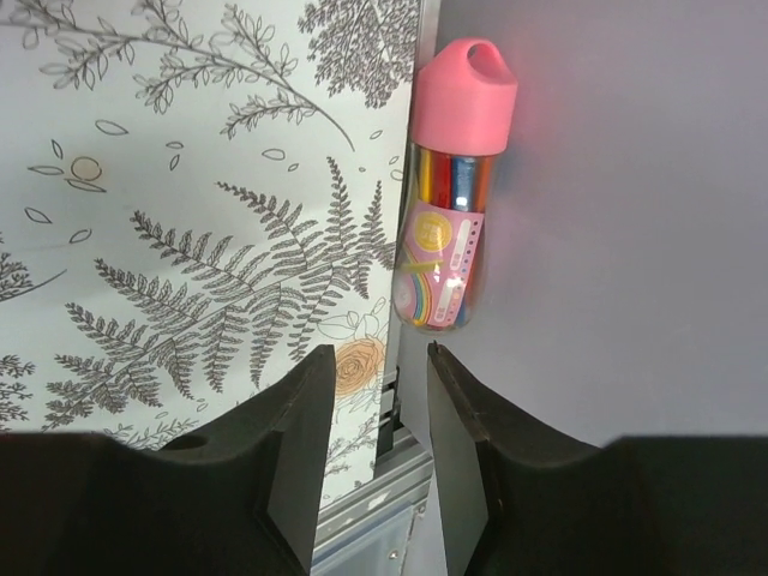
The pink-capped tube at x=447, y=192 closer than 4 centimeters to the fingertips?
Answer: no
